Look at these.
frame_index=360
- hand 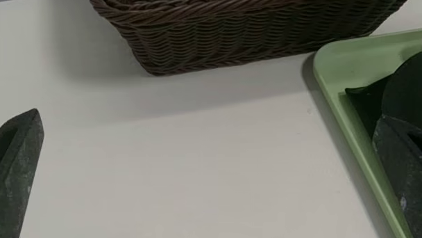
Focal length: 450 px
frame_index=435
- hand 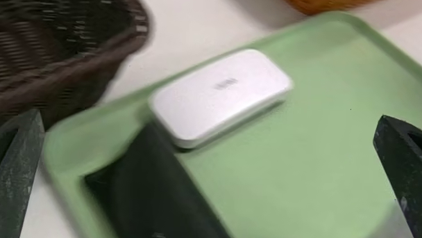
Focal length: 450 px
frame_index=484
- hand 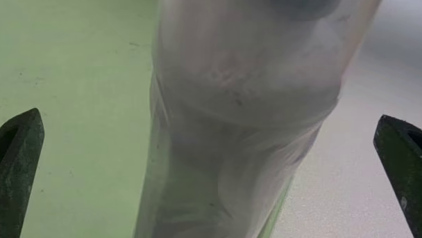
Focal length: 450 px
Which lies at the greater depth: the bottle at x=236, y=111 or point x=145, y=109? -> Point x=145, y=109
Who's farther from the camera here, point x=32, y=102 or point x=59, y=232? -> Point x=32, y=102
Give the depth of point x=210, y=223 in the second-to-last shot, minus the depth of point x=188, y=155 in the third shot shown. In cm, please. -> 20.7 cm
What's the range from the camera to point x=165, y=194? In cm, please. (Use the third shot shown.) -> About 11.2 cm
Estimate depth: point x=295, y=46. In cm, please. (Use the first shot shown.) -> About 43.0 cm
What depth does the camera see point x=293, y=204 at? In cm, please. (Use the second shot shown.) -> About 37.0 cm
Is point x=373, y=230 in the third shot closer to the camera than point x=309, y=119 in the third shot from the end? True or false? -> True
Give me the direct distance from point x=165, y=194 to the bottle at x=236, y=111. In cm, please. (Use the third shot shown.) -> About 3.6 cm
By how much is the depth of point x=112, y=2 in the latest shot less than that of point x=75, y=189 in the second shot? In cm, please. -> 4.9 cm
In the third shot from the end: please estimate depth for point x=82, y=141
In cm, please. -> About 37.4 cm
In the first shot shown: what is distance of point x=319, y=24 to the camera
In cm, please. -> About 40.3 cm
